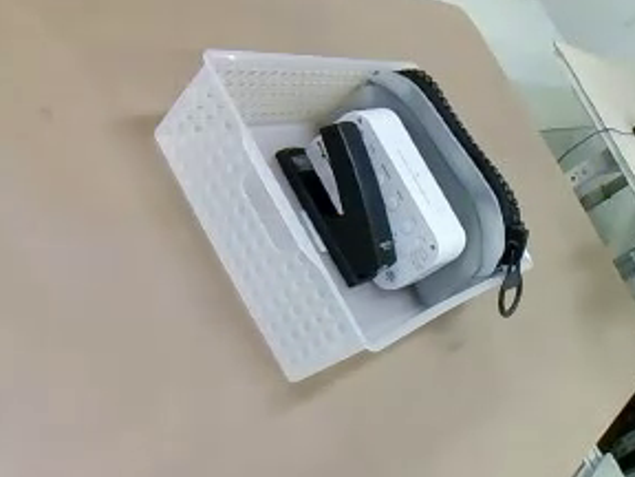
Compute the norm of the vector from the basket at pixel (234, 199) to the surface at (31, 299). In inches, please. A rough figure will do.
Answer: 6
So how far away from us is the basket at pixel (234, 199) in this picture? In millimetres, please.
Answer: 502
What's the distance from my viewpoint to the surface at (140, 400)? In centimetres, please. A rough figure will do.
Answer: 42
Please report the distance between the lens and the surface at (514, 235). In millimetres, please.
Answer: 629
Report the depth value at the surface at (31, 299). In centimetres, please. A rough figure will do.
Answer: 41
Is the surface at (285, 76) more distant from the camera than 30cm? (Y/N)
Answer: Y.
